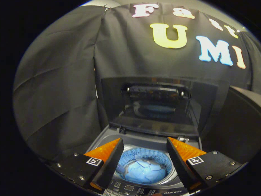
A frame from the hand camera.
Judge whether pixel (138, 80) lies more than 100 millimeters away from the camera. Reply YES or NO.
YES

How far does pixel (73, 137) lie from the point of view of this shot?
55.5 centimeters

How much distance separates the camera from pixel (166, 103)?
24.5 centimeters

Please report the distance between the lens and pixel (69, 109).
54.8 centimeters

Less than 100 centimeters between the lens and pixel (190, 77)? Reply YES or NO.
YES

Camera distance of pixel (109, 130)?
34.5 centimeters

